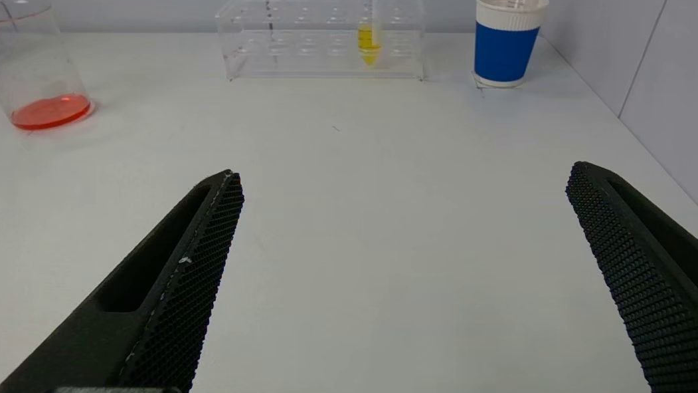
Pixel (483, 219) lies at roughly 13 inches from the camera.
The estimated depth of the yellow tube located at (368, 32) from the camera is 20 inches.
Pixel (319, 220) appears at a camera distance of 13 inches.
The depth of pixel (439, 185) is 14 inches.
The range from the camera to pixel (530, 196) is 13 inches.
